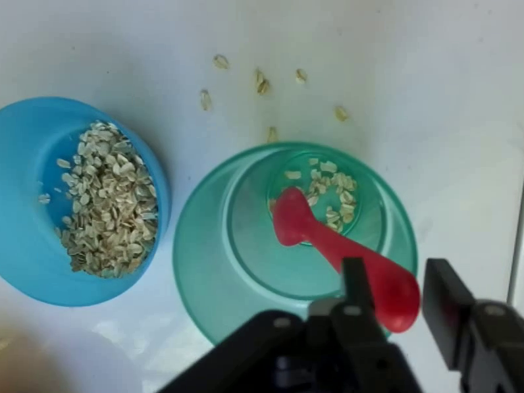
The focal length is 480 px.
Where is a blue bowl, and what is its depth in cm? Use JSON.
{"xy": [11, 197], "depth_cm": 30.2}
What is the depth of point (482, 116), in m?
0.29
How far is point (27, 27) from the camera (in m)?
0.30
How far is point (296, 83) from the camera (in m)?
0.29
